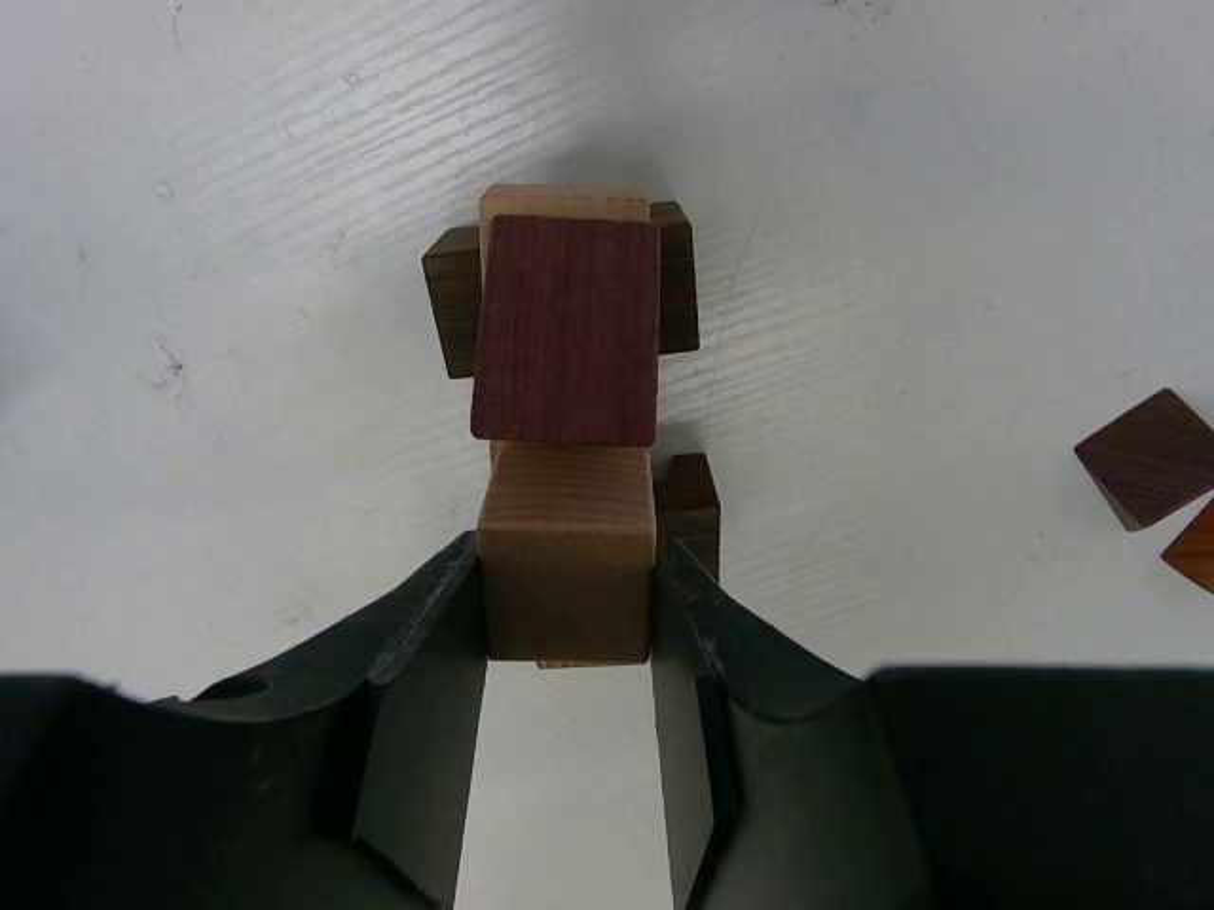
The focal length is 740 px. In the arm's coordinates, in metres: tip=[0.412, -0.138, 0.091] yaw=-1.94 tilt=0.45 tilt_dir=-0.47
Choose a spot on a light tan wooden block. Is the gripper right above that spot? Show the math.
Light tan wooden block: pixel (566, 594)
Going straight down, the gripper lands at: (572, 550)
Offset right in the picture: about -0.001 m
Offset up in the picture: about 0.004 m
Picture right, in the arm's axes = (cos(yaw), sin(yaw)) = (cos(-1.94), sin(-1.94)) = (-0.361, -0.933)
Picture up, in the arm's axes = (-sin(yaw), cos(yaw)) = (0.933, -0.361)
Move = offset right * picture right + offset up * picture up = -0.001 * (-0.361, -0.933) + 0.004 * (0.933, -0.361) = (0.004, -0.001) m
New position = tip + move = (0.412, -0.138) + (0.004, -0.001) = (0.416, -0.139) m
Length of the move = sqrt(0.004^2 + (-0.001)^2) = 0.004 m
Lined up (within 0.02 m)? 0.004 < 0.02, so yes
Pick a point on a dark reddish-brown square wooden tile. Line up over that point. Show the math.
Dark reddish-brown square wooden tile: pixel (566, 353)
Going straight down, the gripper lands at: (572, 550)
Offset right in the picture: about -0.001 m
Offset up in the picture: about 0.044 m
Picture right, in the arm's axes = (cos(yaw), sin(yaw)) = (cos(-1.94), sin(-1.94)) = (-0.361, -0.933)
Picture up, in the arm's axes = (-sin(yaw), cos(yaw)) = (0.933, -0.361)
Move = offset right * picture right + offset up * picture up = -0.001 * (-0.361, -0.933) + 0.044 * (0.933, -0.361) = (0.041, -0.015) m
New position = tip + move = (0.412, -0.138) + (0.041, -0.015) = (0.453, -0.153) m
Length of the move = sqrt(0.041^2 + (-0.015)^2) = 0.044 m
Lined up before moving (within 0.02 m)? 0.044 >= 0.02, so no
